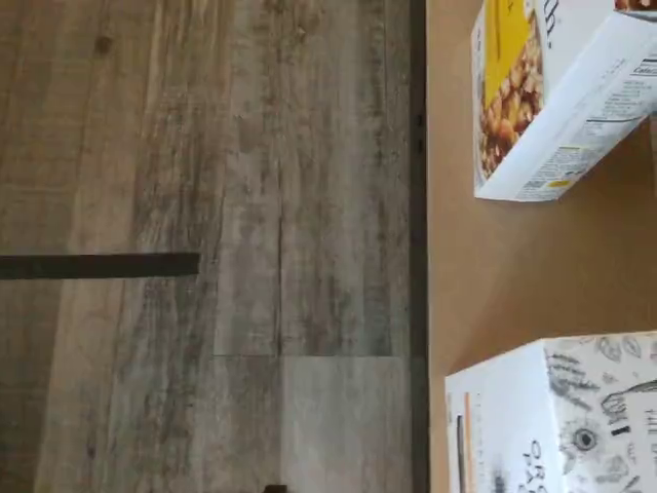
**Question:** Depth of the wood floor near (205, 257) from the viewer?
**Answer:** The z-distance from the camera to the wood floor near (205, 257) is 48.8 cm.

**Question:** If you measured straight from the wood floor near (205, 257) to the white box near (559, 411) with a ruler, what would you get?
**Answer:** The vector from the wood floor near (205, 257) to the white box near (559, 411) has a length of 33.1 cm.

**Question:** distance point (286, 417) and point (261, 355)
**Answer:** The estimated distance from point (261, 355) to point (286, 417) is 4.9 cm.

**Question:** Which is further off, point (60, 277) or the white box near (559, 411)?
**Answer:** Of point (60, 277) and the white box near (559, 411), the more distant from the viewpoint is point (60, 277).

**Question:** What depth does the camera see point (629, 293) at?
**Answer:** The camera is separated from point (629, 293) by 41.5 cm.

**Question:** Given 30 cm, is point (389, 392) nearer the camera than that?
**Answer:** nope

